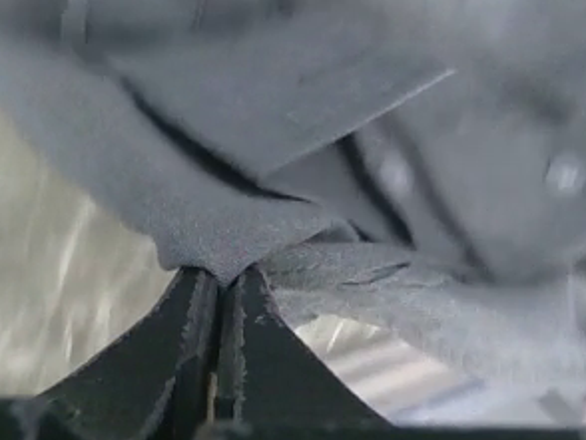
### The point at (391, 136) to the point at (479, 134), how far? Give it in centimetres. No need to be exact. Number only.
3

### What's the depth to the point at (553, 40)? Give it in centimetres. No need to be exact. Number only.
27

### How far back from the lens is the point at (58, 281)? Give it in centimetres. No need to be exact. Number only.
27

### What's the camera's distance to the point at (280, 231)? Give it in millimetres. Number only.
144

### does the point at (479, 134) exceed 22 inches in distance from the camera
no

